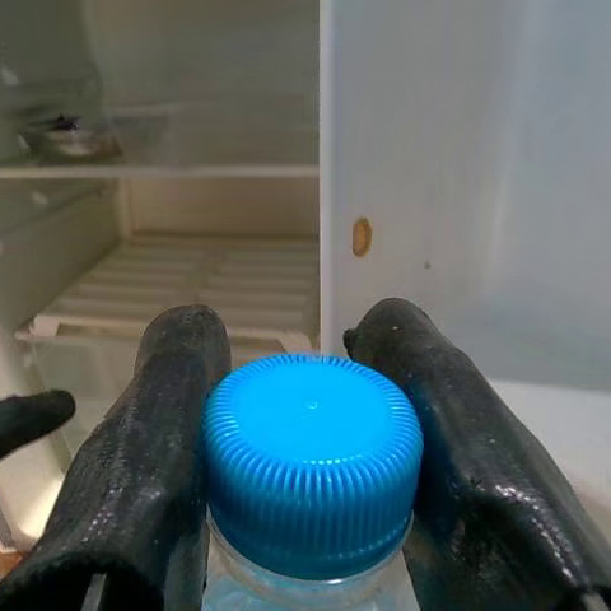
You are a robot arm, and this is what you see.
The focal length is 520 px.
<question>Can you estimate how wide the blue cap at 313,438 actually is? No need to be exact.</question>
<answer>26 millimetres</answer>
